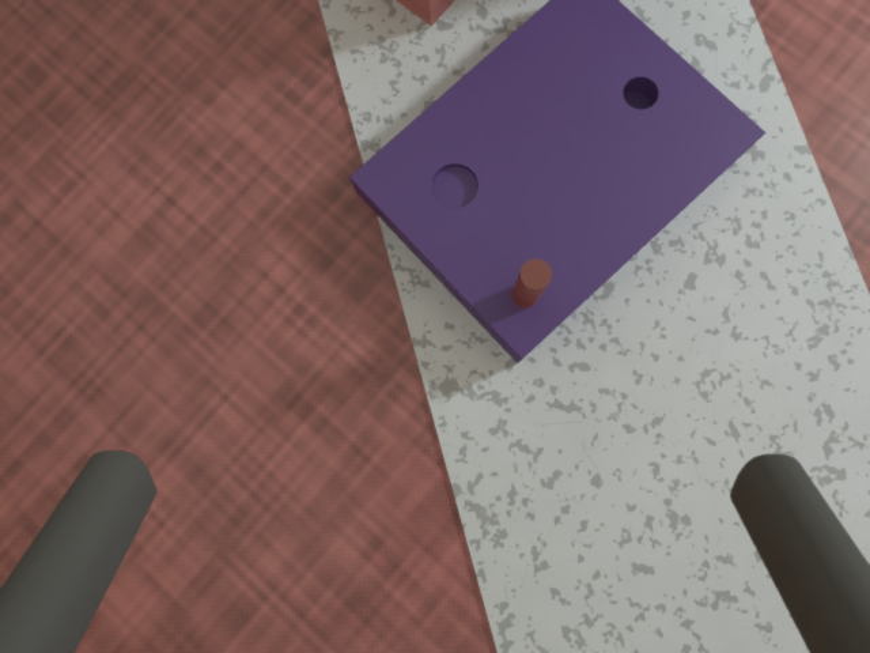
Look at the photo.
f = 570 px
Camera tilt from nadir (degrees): 9
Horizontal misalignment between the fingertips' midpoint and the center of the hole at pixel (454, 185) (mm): 113
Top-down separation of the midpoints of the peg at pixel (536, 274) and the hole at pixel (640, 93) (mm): 111
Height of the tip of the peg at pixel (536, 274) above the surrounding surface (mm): 39
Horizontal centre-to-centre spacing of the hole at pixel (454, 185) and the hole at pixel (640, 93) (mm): 97
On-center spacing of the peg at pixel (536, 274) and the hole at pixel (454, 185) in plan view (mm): 60
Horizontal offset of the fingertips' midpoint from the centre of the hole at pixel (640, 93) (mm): 179
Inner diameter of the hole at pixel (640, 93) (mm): 16
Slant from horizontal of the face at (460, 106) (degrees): 0
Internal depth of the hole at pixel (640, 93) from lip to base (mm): 12
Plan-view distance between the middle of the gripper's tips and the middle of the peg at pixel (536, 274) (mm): 68
